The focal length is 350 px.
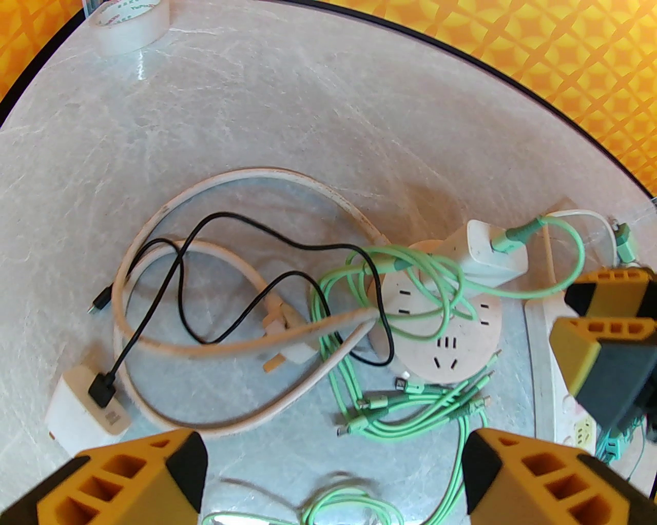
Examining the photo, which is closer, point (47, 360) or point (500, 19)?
point (47, 360)

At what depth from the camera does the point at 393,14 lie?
342mm

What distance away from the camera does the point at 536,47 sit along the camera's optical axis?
12.67 inches

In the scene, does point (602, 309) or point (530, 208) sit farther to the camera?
point (530, 208)

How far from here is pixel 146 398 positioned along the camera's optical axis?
0.19 metres

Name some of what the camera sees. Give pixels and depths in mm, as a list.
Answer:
- white charger plug (486, 251): 181 mm
- round white socket disc (472, 343): 222 mm
- long white power strip (544, 370): 249 mm

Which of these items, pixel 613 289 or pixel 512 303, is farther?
pixel 512 303

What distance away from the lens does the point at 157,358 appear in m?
0.20

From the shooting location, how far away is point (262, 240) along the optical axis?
0.780ft

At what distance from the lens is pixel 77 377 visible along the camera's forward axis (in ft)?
0.51

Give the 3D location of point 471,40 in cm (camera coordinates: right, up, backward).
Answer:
(20.1, 32.3, -35.3)

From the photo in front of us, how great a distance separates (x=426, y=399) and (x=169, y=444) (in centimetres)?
19.9

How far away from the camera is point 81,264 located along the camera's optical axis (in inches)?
7.91

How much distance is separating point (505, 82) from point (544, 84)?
81mm

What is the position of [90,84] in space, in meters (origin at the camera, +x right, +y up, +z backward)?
(-0.234, 0.189, -0.234)

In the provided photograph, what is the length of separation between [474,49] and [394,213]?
1.063 feet

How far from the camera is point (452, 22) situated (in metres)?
0.33

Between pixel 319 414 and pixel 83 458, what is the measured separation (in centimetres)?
17.4
